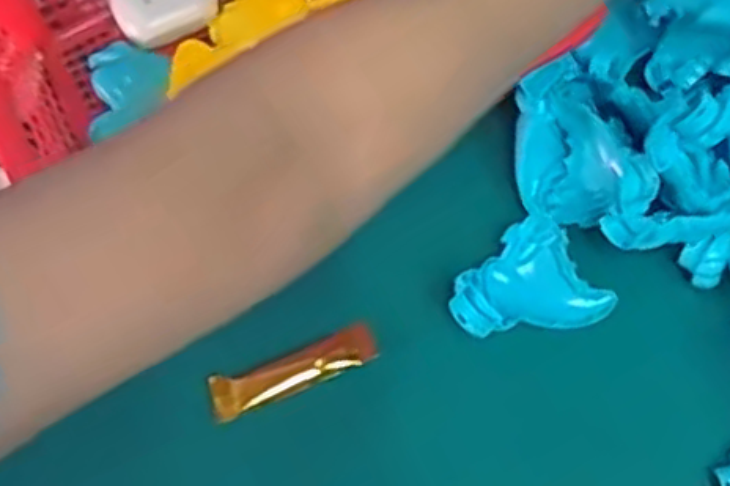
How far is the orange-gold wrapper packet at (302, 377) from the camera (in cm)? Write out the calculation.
Opposite edges: (211, 403), (376, 342)
True size ≈ 8.0 cm
Size in pixels = sqrt((376 - 211)^2 + (403 - 342)^2) = 176 px
Focal length ≈ 950 px
Distance = focal length * true size / size in pixels = 950 * 8.0 / 176 = 43.2 cm
